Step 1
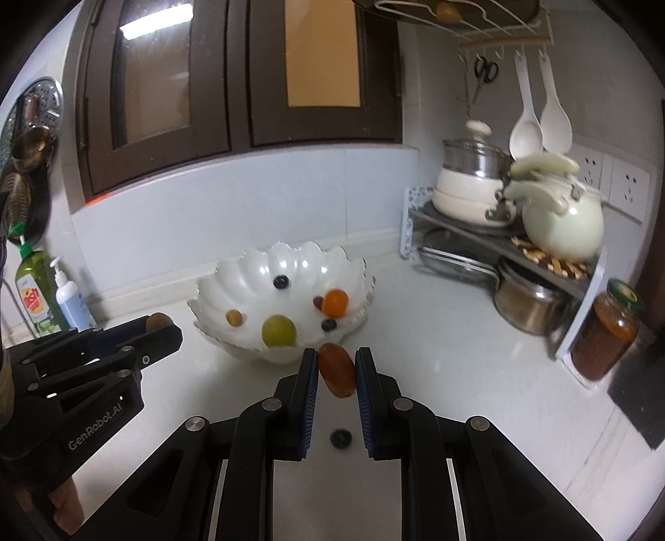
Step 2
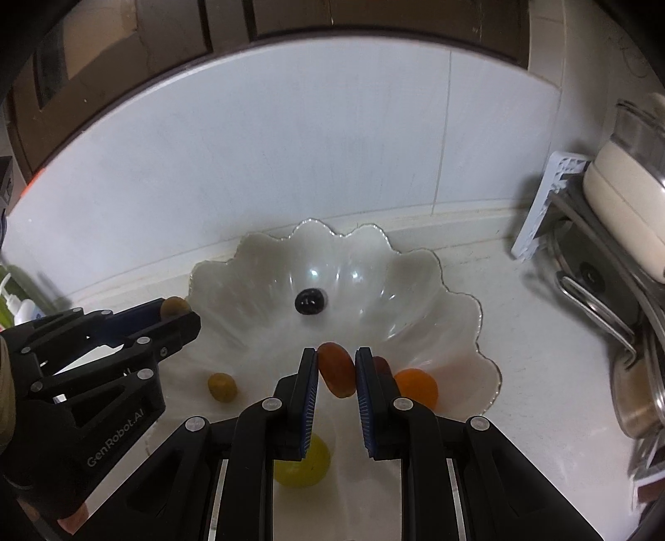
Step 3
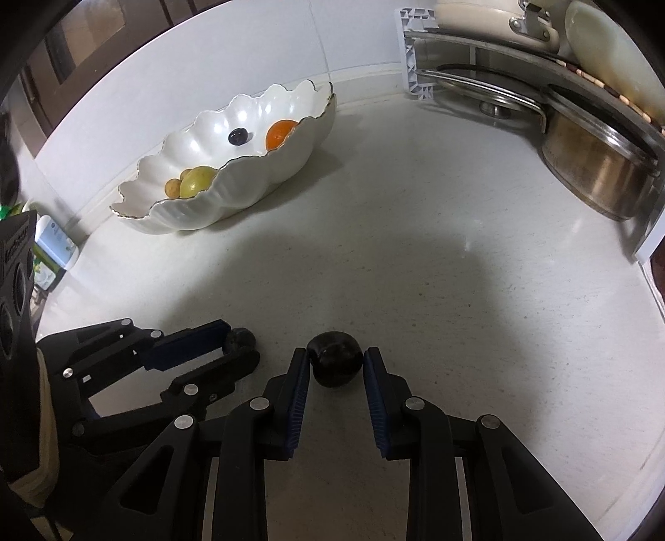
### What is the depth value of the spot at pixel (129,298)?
Approximately 20.6 cm.

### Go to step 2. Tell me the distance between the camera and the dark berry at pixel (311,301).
Roughly 25.0 cm from the viewpoint.

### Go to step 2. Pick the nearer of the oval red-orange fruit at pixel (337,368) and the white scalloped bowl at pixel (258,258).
That would be the oval red-orange fruit.

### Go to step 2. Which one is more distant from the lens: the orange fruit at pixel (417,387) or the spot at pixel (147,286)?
The spot at pixel (147,286) is the more distant one.

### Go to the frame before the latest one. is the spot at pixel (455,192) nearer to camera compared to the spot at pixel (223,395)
No.

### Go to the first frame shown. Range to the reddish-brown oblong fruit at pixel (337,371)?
That's 11.8 cm.

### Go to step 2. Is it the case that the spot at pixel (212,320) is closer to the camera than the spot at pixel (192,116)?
No.

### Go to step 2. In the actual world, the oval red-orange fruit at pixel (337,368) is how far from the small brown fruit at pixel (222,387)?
About 14.1 cm, straight-line.

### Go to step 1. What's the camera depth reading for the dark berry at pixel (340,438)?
The dark berry at pixel (340,438) sits about 22.9 cm away.

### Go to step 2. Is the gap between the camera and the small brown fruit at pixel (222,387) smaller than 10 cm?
No.

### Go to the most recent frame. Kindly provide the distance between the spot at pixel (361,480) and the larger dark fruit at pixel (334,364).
roughly 6.4 cm

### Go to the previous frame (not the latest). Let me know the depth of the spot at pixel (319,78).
That's 15.8 cm.

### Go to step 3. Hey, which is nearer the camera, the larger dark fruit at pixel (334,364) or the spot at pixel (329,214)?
The larger dark fruit at pixel (334,364) is the nearer one.

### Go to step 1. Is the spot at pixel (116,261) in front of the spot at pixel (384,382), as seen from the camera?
No.

